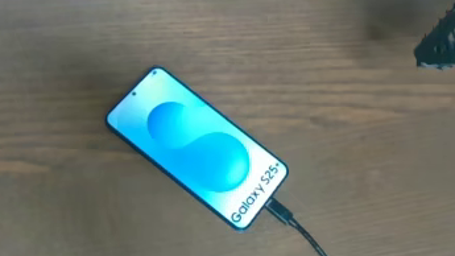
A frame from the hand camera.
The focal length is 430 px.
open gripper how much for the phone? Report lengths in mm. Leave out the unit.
72

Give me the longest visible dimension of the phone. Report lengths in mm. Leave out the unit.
155

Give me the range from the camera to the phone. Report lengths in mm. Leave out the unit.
378

